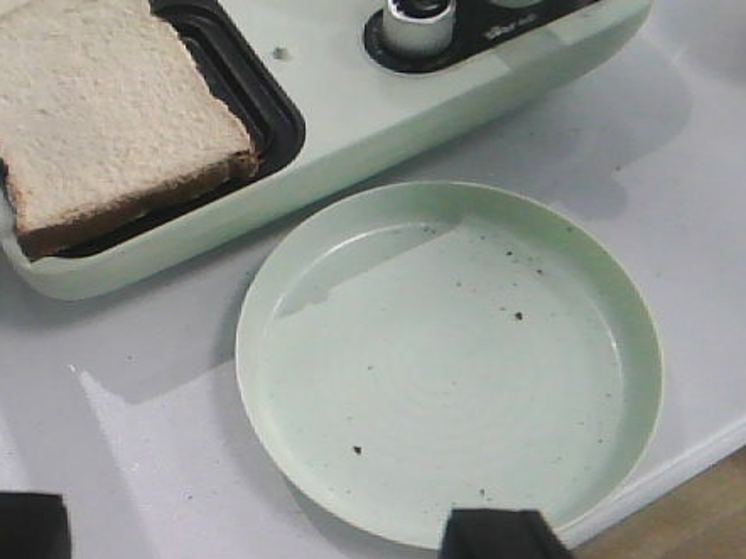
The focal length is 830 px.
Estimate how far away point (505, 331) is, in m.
0.39
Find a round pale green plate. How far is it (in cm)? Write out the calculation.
Position in the image: (446, 347)
Opposite edges: (242, 391), (654, 331)
Apparent span = sqrt((654 - 242)**2 + (391 - 331)**2) = 416 px
Actual span ~ 18.4 cm
Depth = focal length * actual span / apparent span = 830 * 18.4 / 416 = 36.7 cm
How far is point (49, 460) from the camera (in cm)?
37.5
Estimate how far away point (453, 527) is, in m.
0.11
